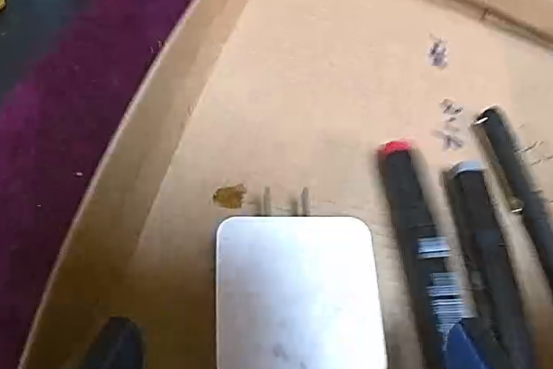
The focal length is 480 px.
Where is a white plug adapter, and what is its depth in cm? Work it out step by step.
Location: (300, 302)
Edges: (214, 296), (378, 287)
Span in the image = √((378 - 214)² + (296 - 287)²) = 164 px
Physical span ≈ 4.6 cm
Distance = focal length · physical span / span in the image = 480 · 4.6 / 164 = 13.5 cm
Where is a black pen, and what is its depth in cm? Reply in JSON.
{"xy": [542, 246], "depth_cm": 17.3}
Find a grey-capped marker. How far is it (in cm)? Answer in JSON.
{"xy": [487, 261], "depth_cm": 15.8}
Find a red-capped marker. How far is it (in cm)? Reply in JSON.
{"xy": [416, 238], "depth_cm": 15.7}
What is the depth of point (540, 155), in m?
0.205
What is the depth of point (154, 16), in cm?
22.4
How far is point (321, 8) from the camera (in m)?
0.231
